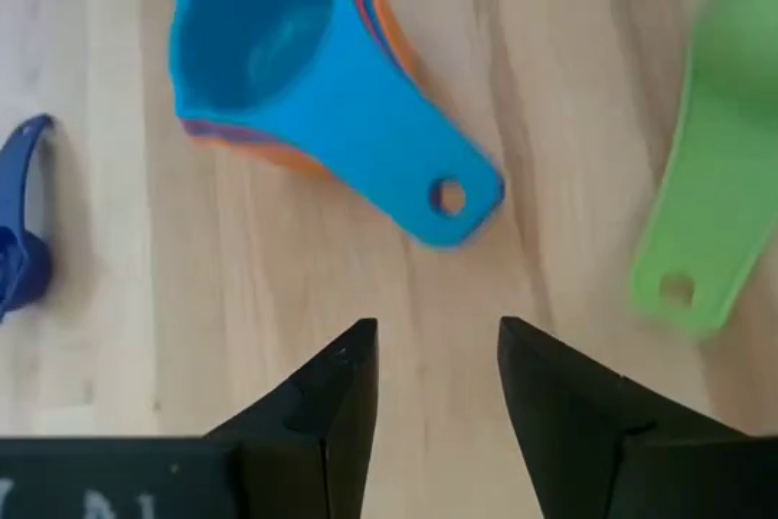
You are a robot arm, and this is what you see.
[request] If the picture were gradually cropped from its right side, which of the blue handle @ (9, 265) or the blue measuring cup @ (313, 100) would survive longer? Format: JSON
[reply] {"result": "the blue handle"}
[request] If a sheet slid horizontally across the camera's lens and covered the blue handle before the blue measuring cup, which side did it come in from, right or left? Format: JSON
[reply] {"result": "left"}
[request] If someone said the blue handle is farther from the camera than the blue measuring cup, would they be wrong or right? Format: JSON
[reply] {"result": "right"}
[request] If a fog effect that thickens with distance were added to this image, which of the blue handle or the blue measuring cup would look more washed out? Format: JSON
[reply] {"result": "the blue handle"}
